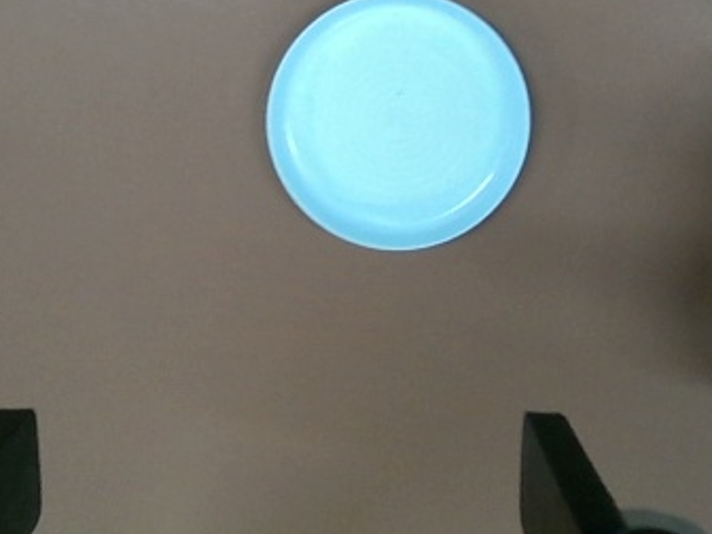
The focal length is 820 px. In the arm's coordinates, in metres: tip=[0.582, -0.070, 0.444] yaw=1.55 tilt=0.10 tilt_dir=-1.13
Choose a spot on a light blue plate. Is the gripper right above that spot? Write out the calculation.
Light blue plate: pixel (397, 98)
Going straight down, the gripper lands at: (372, 152)
Error right in the image ≈ 0.018 m
Error up in the image ≈ 0.039 m
Image right, in the arm's axes = (cos(yaw), sin(yaw)) = (cos(1.55), sin(1.55)) = (0.021, 1.000)
Image up, in the arm's axes = (-sin(yaw), cos(yaw)) = (-1.000, 0.021)
Move = error right × image right + error up × image up = 0.018 × (0.021, 1.000) + 0.039 × (-1.000, 0.021) = (-0.039, 0.019) m
New position = tip + move = (0.582, -0.070) + (-0.039, 0.019) = (0.543, -0.051) m
Distance to move = √((-0.039)² + 0.019²) = 0.043 m
Lined up (within 0.02 m)? 0.043 ≥ 0.02, so no
